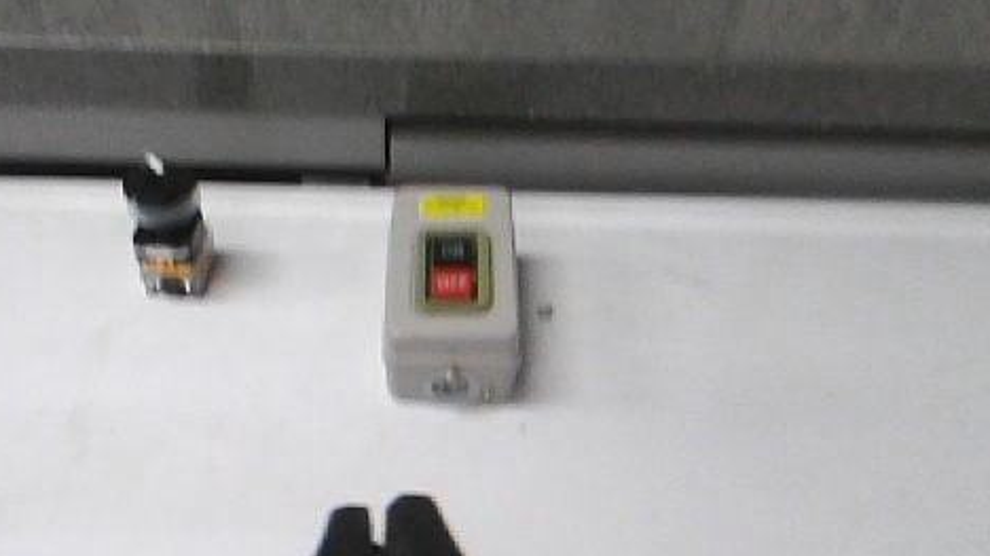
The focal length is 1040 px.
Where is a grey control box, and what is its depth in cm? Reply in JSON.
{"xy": [453, 320], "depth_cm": 43.7}
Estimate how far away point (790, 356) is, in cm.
48.3
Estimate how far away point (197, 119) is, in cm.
55.6
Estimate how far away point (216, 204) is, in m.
0.567
